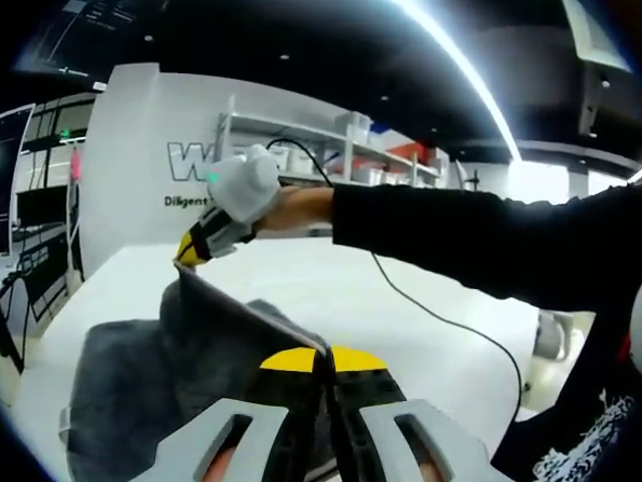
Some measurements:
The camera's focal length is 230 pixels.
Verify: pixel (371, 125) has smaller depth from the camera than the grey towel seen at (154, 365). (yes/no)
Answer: No
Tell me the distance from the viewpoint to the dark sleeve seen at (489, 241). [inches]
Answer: 7.9 inches
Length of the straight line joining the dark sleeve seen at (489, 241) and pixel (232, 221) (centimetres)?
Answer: 30.0 centimetres
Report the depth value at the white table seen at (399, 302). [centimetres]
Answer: 49.9 centimetres
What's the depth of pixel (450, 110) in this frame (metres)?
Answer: 2.895 metres
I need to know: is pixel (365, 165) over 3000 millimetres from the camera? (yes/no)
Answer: Yes
